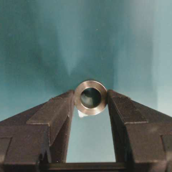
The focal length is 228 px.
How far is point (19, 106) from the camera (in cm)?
15.8
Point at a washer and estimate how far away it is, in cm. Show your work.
Pixel: (90, 111)
Opposite edges: (87, 80), (93, 114)
Size in the image = √((93 - 87)² + (114 - 80)²) = 35 px
Actual size ≈ 2.5 cm
Depth = focal length × actual size / size in the image = 228 × 2.5 / 35 = 16.3 cm
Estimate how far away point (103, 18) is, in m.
0.150
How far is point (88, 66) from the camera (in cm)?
15.5
